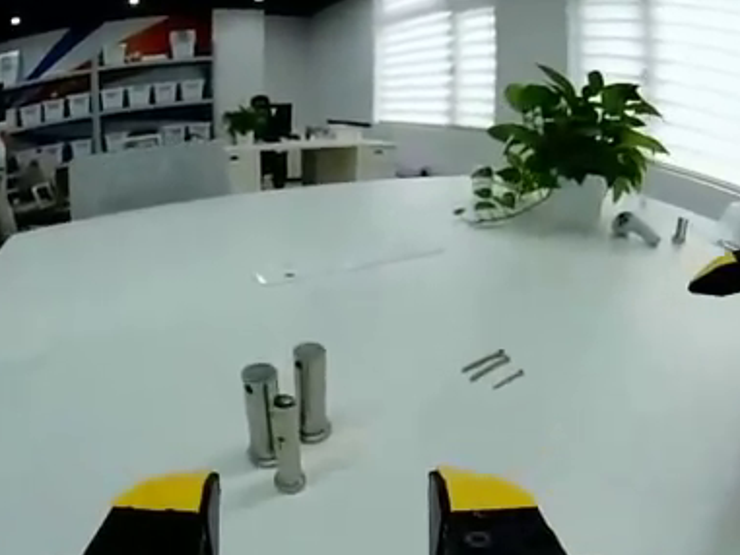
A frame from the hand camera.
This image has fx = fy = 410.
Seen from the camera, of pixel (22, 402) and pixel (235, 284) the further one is pixel (235, 284).
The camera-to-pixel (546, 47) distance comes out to 7.8 feet.
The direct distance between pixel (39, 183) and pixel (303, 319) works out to 15.5 feet.
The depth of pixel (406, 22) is 11.8 feet.
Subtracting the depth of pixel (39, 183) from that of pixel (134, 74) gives 2.0 feet.
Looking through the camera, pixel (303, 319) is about 1.3 feet away.
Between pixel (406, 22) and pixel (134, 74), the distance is 10.7 feet.
